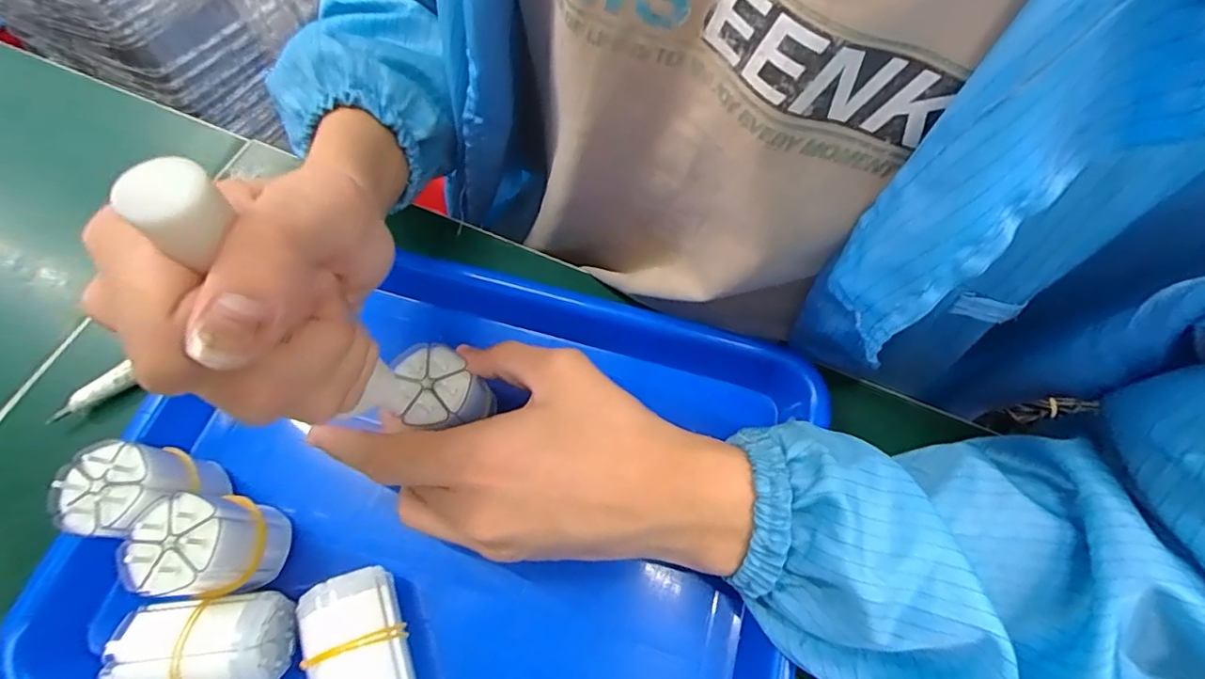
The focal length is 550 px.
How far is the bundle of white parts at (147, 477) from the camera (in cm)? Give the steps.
Endpoints: (58, 528), (217, 464)
Real span ≈ 7.9 cm
Apparent span = sqrt((217 - 58)^2 + (528 - 464)^2) = 171 px
Depth = focal length * real span / apparent span = 550 * 7.9 / 171 = 25.4 cm
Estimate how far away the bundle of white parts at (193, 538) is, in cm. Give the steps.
Endpoints: (119, 547), (291, 547)
Real span ≈ 7.5 cm
Apparent span = 291 - 119 = 172 px
Depth = focal length * real span / apparent span = 550 * 7.5 / 172 = 24.0 cm
